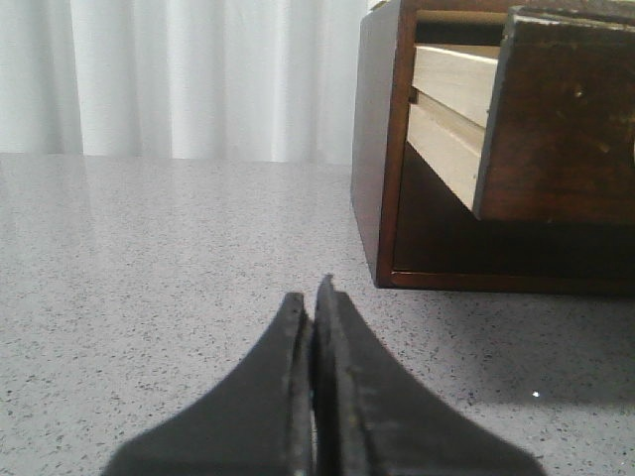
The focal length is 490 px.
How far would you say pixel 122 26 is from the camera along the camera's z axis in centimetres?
71.9

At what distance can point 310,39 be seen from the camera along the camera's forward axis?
2.392ft

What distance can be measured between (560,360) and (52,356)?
0.970 feet

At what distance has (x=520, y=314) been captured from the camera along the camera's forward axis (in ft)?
1.122

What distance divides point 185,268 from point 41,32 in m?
0.544

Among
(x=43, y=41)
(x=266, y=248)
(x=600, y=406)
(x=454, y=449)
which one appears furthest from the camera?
(x=43, y=41)

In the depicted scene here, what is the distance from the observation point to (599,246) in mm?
362

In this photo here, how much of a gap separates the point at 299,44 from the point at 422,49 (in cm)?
46.1

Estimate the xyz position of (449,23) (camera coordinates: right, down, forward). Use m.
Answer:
(0.089, -0.130, 0.330)

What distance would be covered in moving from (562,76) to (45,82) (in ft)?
2.552

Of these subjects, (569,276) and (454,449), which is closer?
(454,449)

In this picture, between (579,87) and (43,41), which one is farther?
(43,41)

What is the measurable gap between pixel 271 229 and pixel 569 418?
31.0cm

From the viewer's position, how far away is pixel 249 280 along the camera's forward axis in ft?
1.241

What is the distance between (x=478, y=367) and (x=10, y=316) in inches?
11.64

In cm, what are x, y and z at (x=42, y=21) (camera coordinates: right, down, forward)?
(-40.4, -28.5, 71.8)

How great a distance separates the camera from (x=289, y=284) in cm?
37.5

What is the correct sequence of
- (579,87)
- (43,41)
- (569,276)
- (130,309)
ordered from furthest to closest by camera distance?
(43,41) → (569,276) → (130,309) → (579,87)

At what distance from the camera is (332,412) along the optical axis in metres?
0.087

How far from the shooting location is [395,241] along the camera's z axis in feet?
1.188

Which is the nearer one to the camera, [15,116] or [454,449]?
[454,449]

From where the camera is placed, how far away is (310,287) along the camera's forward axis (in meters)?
0.371

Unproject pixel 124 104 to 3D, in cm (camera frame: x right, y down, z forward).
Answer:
(-30.1, -17.3, 75.9)
